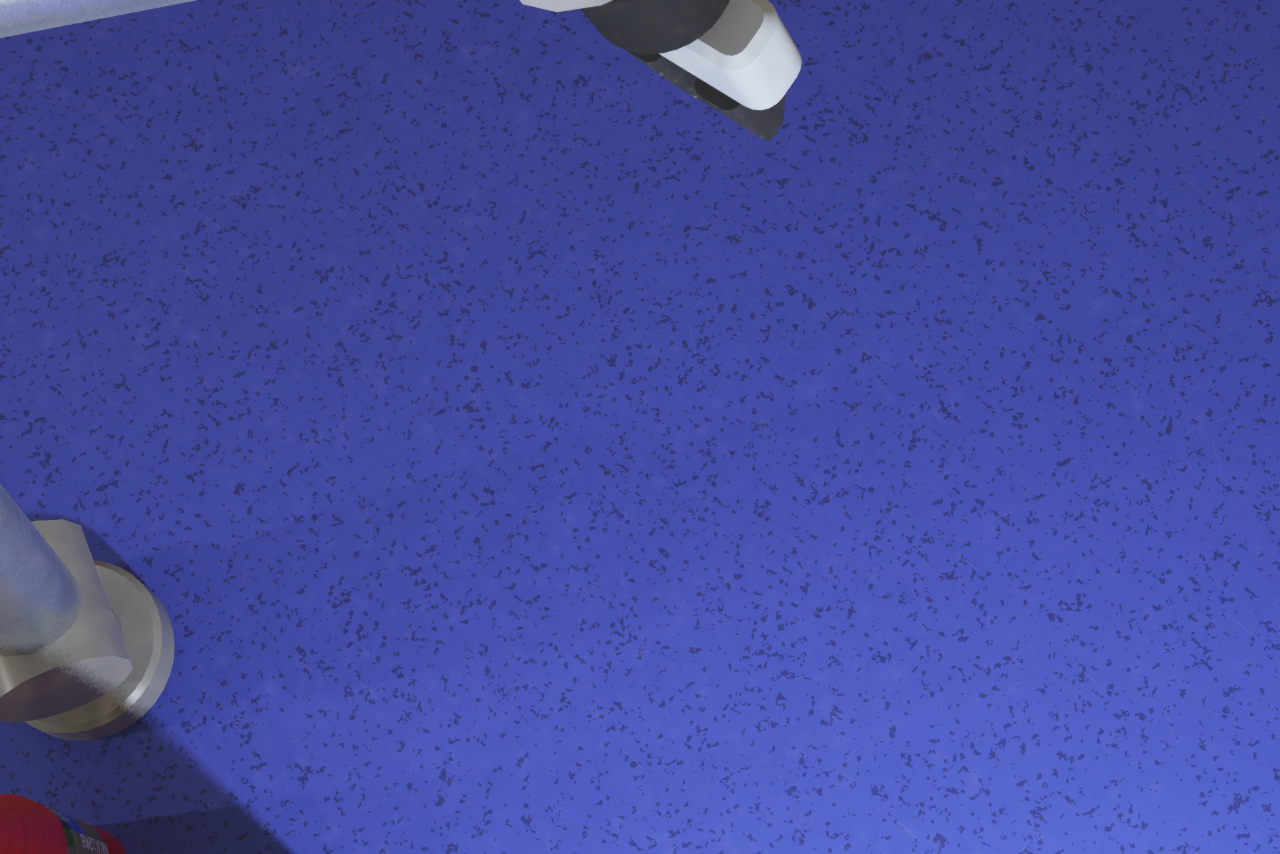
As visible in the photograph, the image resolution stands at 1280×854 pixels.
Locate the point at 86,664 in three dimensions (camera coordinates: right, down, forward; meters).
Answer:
(-0.324, 0.139, 1.178)

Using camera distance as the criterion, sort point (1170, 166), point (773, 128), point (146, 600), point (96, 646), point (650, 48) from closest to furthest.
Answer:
point (650, 48) < point (773, 128) < point (96, 646) < point (146, 600) < point (1170, 166)

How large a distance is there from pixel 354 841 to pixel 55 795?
0.196m

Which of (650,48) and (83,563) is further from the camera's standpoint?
(83,563)

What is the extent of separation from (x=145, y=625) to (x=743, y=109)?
57.0 centimetres

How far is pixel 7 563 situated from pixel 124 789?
0.272m

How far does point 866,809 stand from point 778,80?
1.741 ft

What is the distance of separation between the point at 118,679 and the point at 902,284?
565mm

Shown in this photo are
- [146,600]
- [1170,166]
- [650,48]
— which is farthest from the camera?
[1170,166]

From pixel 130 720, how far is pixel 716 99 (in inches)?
23.98

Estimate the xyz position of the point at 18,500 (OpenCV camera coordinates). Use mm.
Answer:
(-415, 49, 1343)

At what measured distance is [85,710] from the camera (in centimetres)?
125.7

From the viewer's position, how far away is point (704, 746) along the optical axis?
1.256 m

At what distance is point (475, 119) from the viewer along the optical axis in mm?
1411

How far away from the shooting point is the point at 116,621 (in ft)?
4.145

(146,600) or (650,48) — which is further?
(146,600)

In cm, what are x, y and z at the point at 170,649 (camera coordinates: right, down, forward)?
(-30.1, 14.2, 128.9)

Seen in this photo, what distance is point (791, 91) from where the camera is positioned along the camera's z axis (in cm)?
140.0

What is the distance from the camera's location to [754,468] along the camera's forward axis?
1.313m

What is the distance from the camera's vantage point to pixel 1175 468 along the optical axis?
1292 millimetres

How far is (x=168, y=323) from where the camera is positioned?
54.24 inches

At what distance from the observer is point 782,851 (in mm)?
1231
